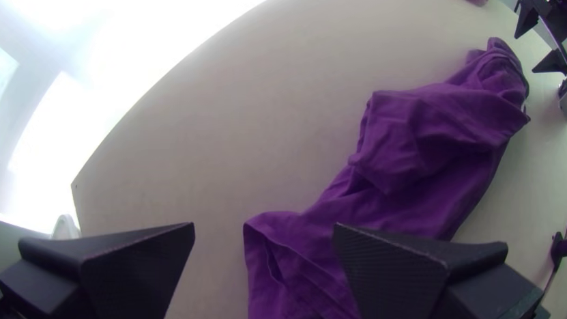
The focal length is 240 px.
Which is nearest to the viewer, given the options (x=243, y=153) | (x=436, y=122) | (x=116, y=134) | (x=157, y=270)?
(x=157, y=270)

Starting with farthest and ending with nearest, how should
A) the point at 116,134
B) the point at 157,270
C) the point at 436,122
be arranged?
the point at 116,134 → the point at 436,122 → the point at 157,270

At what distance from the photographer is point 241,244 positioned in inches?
10.15

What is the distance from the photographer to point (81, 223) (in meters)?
0.320

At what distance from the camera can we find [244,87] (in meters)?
0.346

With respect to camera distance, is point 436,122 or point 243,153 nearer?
point 436,122

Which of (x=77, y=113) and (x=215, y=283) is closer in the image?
(x=215, y=283)

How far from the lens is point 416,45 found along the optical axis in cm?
32.0

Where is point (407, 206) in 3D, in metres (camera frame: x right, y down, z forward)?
(0.128, 0.046, 0.214)

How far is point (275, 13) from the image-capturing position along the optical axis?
1.344 ft

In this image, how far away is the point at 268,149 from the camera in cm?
29.7

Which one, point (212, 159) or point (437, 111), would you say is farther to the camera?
point (212, 159)

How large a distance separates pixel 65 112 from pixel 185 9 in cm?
37.6

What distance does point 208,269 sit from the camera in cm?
25.3

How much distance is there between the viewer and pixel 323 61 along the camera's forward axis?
0.337 metres

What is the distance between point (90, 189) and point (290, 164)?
0.391 m

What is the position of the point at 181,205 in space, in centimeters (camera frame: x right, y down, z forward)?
(-13.7, 6.1, 29.2)

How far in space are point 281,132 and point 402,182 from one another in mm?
164

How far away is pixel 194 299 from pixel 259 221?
0.143 meters

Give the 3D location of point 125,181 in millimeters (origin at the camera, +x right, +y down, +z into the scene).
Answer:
(-262, 34, 329)

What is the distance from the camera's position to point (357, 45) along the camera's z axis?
338mm

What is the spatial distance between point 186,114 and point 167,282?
0.320 metres

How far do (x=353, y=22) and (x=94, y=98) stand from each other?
58.2 centimetres
